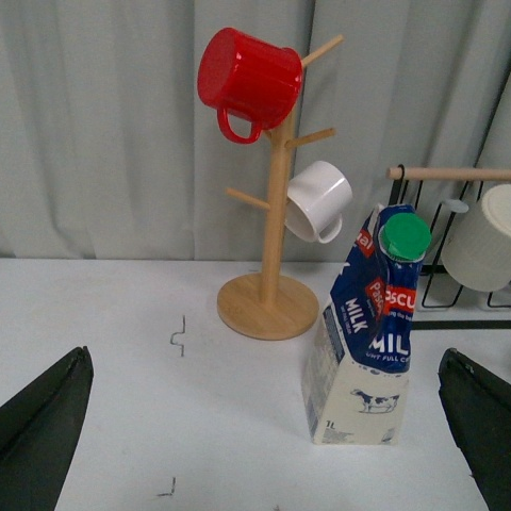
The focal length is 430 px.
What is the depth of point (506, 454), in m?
0.080
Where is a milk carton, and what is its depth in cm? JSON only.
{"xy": [355, 383], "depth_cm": 31.5}
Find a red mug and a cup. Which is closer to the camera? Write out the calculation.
Red mug: pixel (248, 77), depth ~ 34.2 cm
Cup: pixel (319, 192), depth ~ 45.8 cm
Comparison: 34.2 < 45.8
Closer: red mug
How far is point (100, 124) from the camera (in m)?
0.485
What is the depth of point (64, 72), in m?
0.460
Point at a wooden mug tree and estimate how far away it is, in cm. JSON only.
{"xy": [267, 306], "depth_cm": 51.7}
